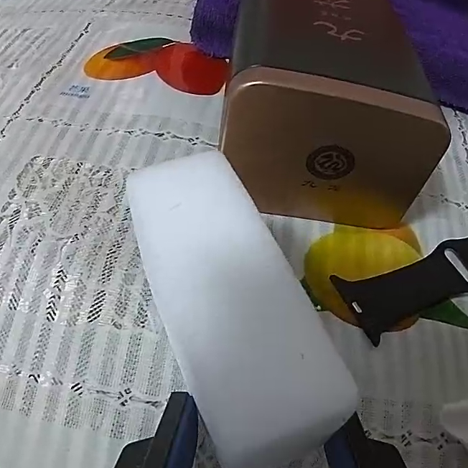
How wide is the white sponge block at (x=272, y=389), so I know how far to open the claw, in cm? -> 3
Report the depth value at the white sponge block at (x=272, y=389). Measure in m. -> 0.09
